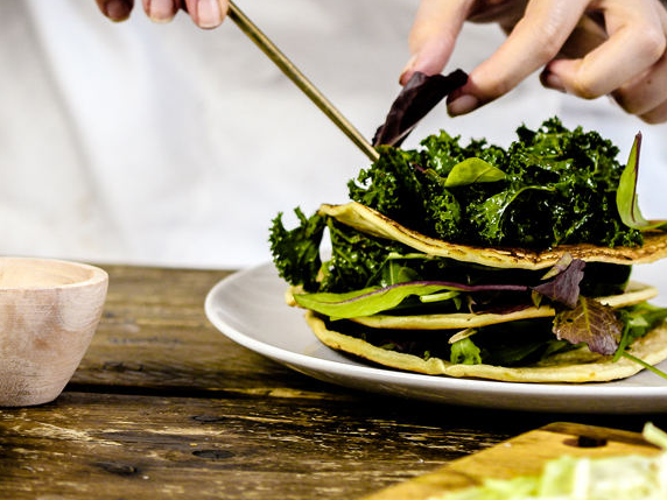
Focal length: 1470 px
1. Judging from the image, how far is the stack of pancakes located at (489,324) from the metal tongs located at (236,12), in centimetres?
15.9
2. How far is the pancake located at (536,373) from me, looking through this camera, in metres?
0.486
